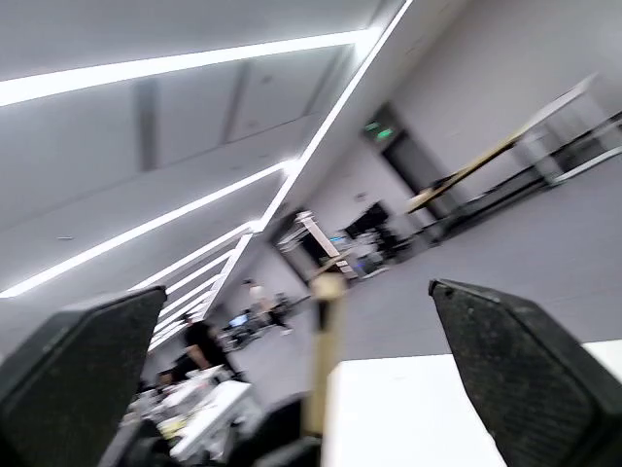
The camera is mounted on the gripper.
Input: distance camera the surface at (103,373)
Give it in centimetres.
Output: Approximately 6.6 centimetres
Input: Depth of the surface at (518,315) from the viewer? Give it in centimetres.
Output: Approximately 6.2 centimetres
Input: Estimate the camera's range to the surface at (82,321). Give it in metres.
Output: Approximately 0.062 metres
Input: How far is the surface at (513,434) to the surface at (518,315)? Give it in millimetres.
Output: Approximately 25 millimetres
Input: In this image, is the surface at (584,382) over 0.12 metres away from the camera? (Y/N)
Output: N
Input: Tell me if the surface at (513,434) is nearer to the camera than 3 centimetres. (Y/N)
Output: N
